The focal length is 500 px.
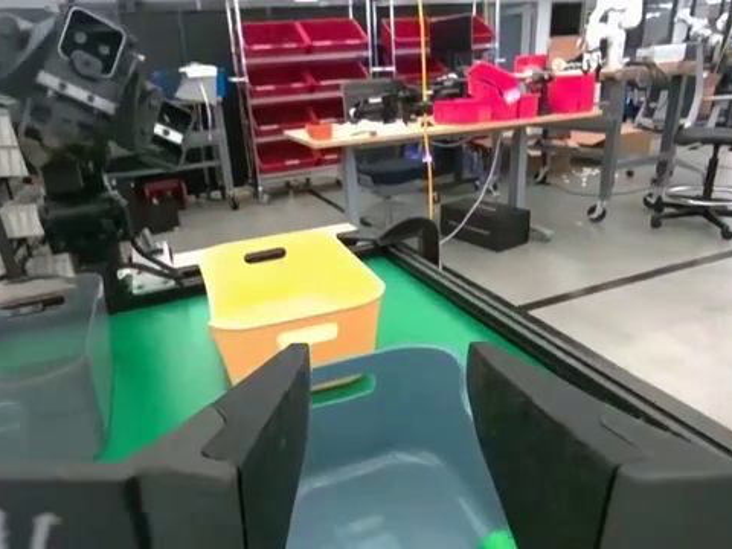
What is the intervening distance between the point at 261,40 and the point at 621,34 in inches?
93.15

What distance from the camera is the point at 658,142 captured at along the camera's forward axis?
3235 mm

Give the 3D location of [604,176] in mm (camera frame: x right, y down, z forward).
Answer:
(1437, -594, 3045)

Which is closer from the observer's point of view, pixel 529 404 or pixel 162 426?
pixel 529 404

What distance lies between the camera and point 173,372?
424 mm

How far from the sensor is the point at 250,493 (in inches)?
2.41

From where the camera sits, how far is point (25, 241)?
2209 mm

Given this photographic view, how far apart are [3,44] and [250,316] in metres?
0.297

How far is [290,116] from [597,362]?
3.698 metres

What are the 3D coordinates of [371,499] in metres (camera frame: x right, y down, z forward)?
(0.003, 0.131, 0.285)

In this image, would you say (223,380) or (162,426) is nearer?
(162,426)

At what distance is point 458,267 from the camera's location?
262.5 cm

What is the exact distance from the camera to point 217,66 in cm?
361.8

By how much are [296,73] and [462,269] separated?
2120mm

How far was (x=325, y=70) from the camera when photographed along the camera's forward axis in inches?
147.42

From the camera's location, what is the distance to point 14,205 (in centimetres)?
211.3

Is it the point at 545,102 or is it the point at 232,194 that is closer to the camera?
the point at 545,102
